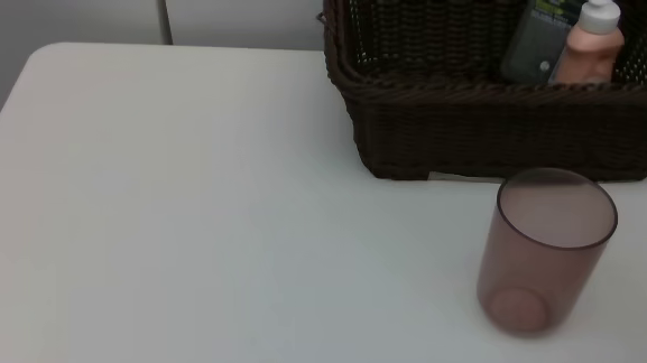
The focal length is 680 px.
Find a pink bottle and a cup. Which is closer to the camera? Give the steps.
Pink bottle: pixel (588, 45), depth ≈ 49.3 cm
Cup: pixel (544, 251), depth ≈ 37.7 cm
Depths: 37.7 < 49.3
Closer to the camera: cup
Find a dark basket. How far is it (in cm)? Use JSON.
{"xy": [511, 123], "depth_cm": 48.2}
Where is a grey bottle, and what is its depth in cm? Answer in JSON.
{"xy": [535, 40], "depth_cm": 55.9}
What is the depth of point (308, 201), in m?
0.520
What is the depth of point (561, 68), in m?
0.521
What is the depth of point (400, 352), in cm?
43.4
